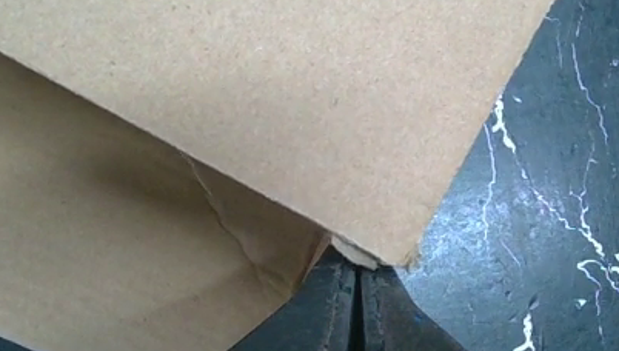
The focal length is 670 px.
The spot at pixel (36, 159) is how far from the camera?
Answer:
Roughly 6.8 in.
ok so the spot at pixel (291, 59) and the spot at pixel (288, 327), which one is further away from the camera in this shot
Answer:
My answer is the spot at pixel (291, 59).
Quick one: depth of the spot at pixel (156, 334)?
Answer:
Roughly 7.0 in from the viewpoint.
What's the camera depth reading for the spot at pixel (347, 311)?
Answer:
The depth is 4.3 in.
